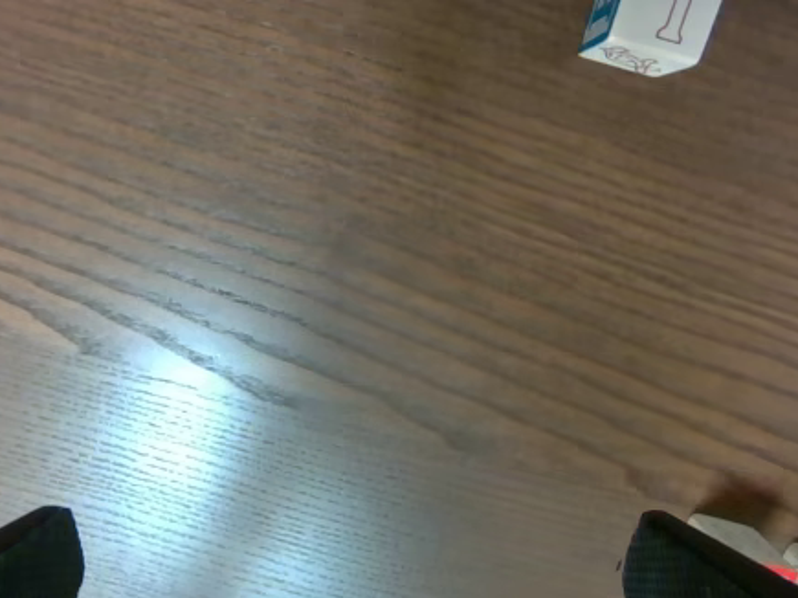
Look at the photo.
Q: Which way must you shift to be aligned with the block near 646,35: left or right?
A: My answer: right.
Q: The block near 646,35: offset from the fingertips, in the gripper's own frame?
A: Shift 0.094 metres to the right, 0.074 metres up and 0.135 metres forward.
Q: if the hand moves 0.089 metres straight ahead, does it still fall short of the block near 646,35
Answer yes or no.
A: Yes.
